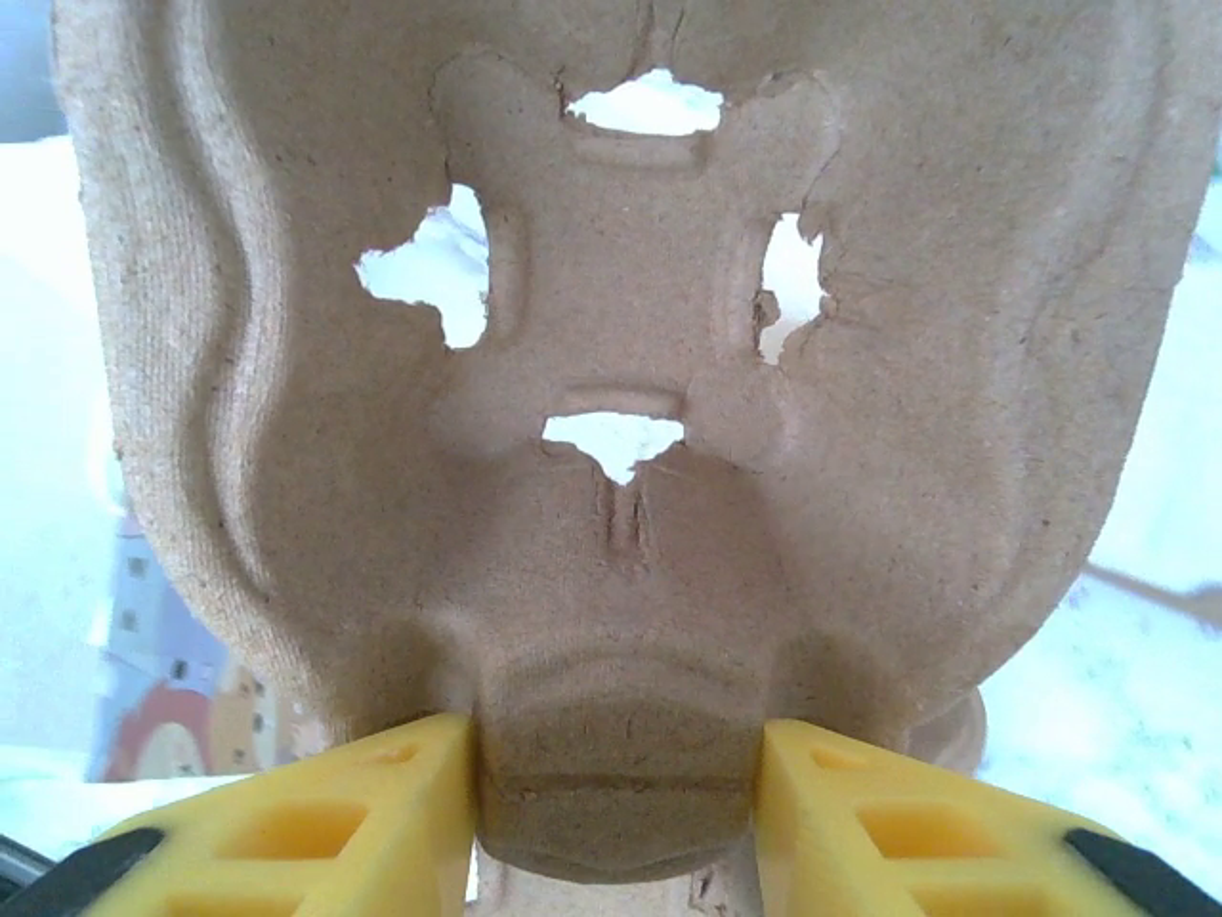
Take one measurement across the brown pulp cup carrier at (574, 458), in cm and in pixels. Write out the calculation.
Actual size ≈ 10.5 cm
Edge pixels: (123, 458), (1123, 458)
Size in the image = 1123 - 123 = 1000 px
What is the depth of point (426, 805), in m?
0.072
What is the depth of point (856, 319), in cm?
9.6
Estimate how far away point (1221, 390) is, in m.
0.440
